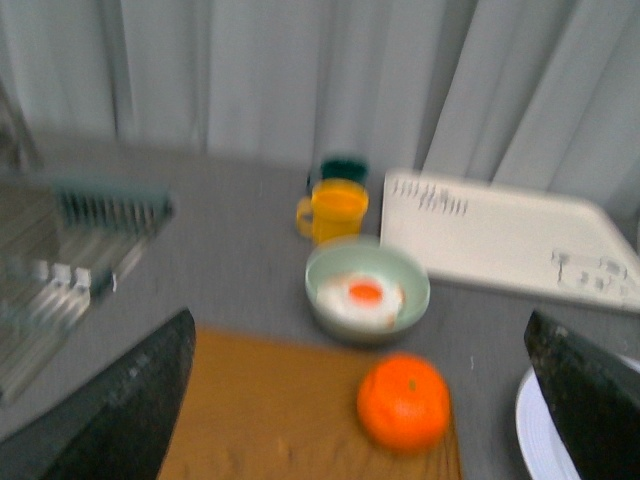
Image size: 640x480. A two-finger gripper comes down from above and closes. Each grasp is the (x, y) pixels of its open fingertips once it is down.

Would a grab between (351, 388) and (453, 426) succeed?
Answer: Yes

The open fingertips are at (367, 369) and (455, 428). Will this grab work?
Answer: Yes

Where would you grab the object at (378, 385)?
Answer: [[353, 382], [453, 433]]

